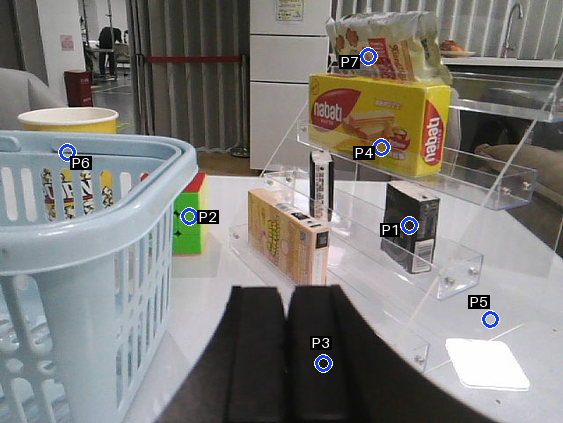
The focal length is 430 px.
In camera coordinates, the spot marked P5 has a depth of 18 in.
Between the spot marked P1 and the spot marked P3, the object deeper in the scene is the spot marked P1.
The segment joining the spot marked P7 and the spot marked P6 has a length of 14 in.
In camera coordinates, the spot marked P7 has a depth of 21 in.
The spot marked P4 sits 19 in from the camera.
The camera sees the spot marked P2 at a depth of 22 in.
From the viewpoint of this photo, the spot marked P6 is 16 in away.
